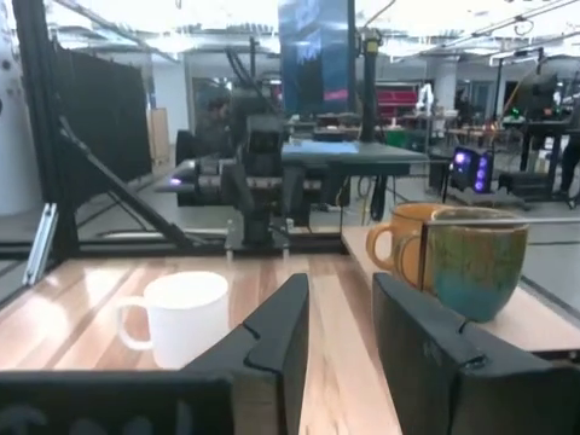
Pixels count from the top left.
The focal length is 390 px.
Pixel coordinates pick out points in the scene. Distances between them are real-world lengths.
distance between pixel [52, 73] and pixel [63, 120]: 8.0 cm
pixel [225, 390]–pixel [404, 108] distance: 571.6 cm
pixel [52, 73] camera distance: 68.7 cm
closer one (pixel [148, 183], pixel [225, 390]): Pixel [225, 390]
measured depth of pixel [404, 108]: 532.0 cm
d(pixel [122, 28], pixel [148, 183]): 188.4 cm
